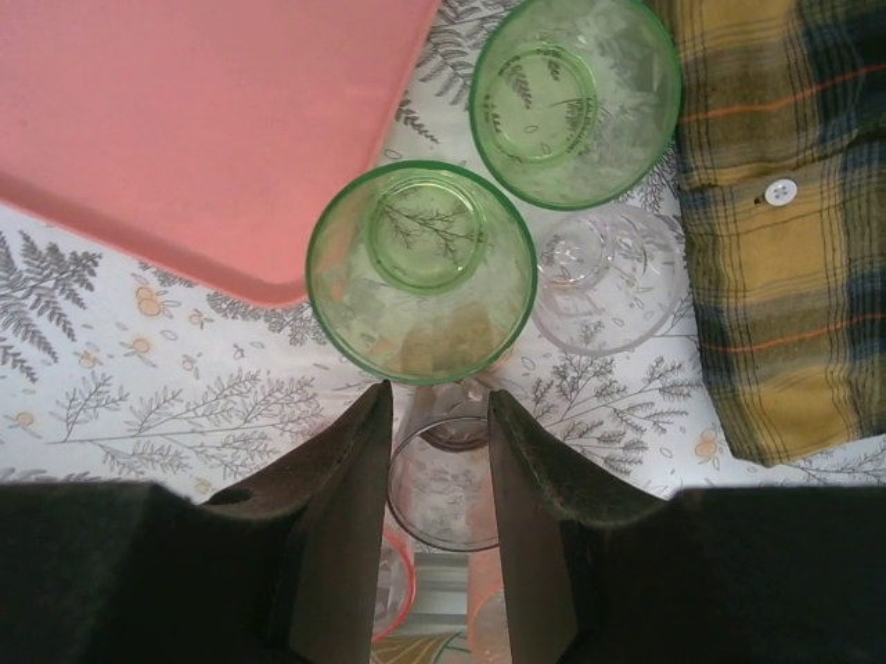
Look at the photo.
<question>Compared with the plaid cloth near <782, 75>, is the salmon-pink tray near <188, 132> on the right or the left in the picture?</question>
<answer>left</answer>
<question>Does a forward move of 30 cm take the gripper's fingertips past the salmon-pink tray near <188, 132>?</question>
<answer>yes</answer>
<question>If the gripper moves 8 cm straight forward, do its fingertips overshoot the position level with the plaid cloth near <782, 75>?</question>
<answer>no</answer>
